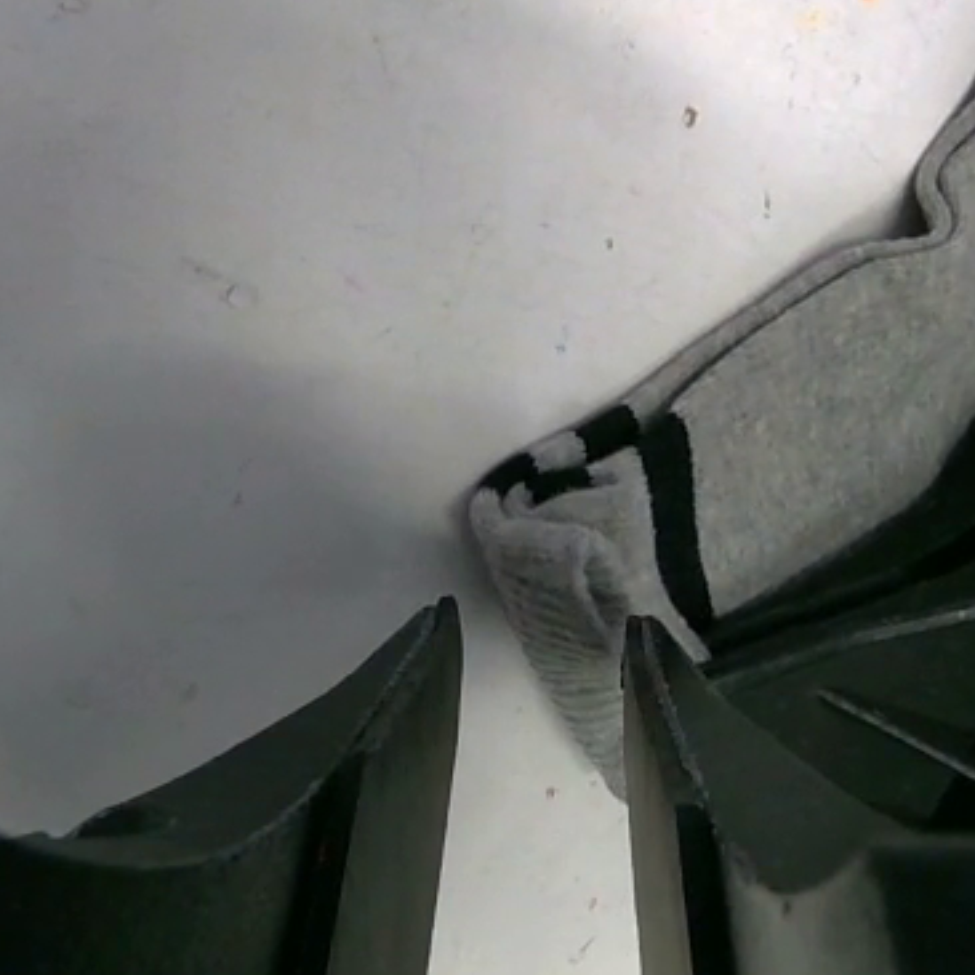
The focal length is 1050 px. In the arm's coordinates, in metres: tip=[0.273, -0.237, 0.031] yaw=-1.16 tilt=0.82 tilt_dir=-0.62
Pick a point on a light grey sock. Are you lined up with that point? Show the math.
Light grey sock: at (813, 411)
Where the gripper would land, going straight down: (451, 573)
Offset right in the picture ≈ 0.078 m
Offset up in the picture ≈ 0.009 m
Picture right, in the arm's axes = (cos(yaw), sin(yaw)) = (cos(-1.16), sin(-1.16)) = (0.399, -0.917)
Picture up, in the arm's axes = (-sin(yaw), cos(yaw)) = (0.917, 0.399)
Move = offset right * picture right + offset up * picture up = 0.078 * (0.399, -0.917) + 0.009 * (0.917, 0.399) = (0.039, -0.068) m
New position = tip + move = (0.273, -0.237) + (0.039, -0.068) = (0.312, -0.305) m
Length of the move = sqrt(0.039^2 + (-0.068)^2) = 0.078 m
Lined up (within 0.02 m)? 0.078 >= 0.02, so no
